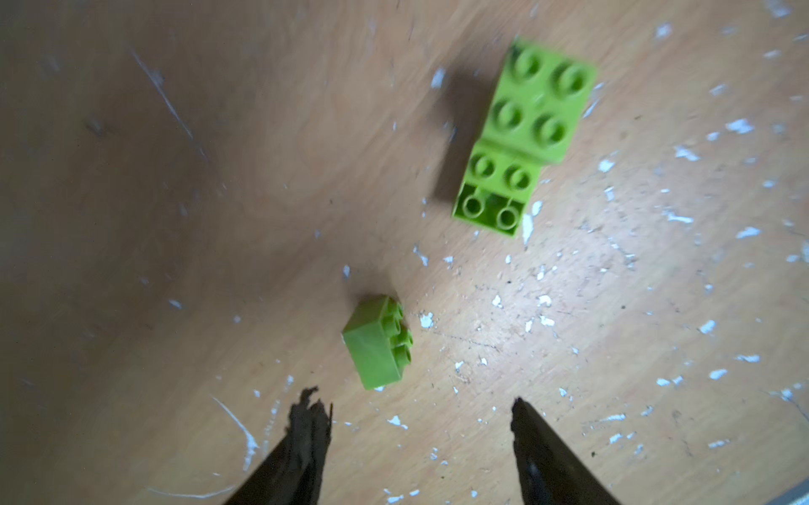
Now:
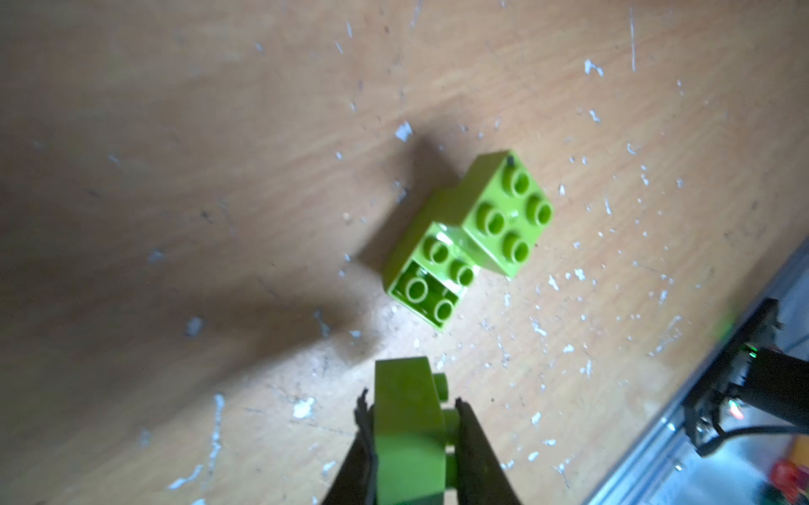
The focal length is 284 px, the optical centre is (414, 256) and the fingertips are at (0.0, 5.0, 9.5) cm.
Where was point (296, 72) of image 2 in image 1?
[349, 83]
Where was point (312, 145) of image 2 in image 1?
[375, 127]
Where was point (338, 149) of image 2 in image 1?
[393, 121]
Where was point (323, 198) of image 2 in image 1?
[394, 162]
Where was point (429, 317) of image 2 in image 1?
[494, 227]
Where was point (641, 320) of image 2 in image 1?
out of view
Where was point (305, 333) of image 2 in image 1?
[412, 265]
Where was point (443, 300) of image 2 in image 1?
[504, 208]
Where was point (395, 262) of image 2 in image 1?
[458, 190]
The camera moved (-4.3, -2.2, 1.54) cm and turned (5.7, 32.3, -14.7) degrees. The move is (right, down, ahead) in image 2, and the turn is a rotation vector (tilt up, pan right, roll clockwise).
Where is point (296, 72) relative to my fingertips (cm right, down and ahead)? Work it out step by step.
Match in image 1: (349, 83)
Lens distortion: small
Without the rotation = (349, 83) rotated by (-5.7, -32.3, 14.7) degrees = (208, 40)
Shift in x = 208 - 296 = -88 px
Pixels from centre = 208 - 414 = -206 px
Depth = (focal length · move right - pixels from centre · move ahead) / shift = (284 · (-4.3) - (-206) · 1.54) / (-88) = (-1221.2 - (-317.24)) / (-88) = -903.96 / (-88) = 10.3 cm
Right of the camera ≈ -4.3 cm
Down from the camera ≈ -6.3 cm
Offset = (right, down, depth) - fingertips = (-4.3, -6.3, 10.3) - (0.0, 5.0, 9.5) = (-4.3, -11.3, 0.8) cm
If I closed now, would that point be between the fingertips? no
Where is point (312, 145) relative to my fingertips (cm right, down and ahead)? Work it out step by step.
Match in image 1: (375, 127)
Lens distortion: small
Without the rotation = (375, 127) rotated by (-5.7, -32.3, 14.7) degrees = (227, 104)
Shift in x = 227 - 312 = -85 px
Pixels from centre = 227 - 414 = -187 px
Depth = (focal length · move right - pixels from centre · move ahead) / shift = (284 · (-4.3) - (-187) · 1.54) / (-85) = (-1221.2 - (-287.98)) / (-85) = -933.22 / (-85) = 11.0 cm
Right of the camera ≈ -3.9 cm
Down from the camera ≈ -4.0 cm
Offset = (right, down, depth) - fingertips = (-3.9, -4.0, 11.0) - (0.0, 5.0, 9.5) = (-3.9, -9.0, 1.5) cm
If I closed now, would that point be between the fingertips? no
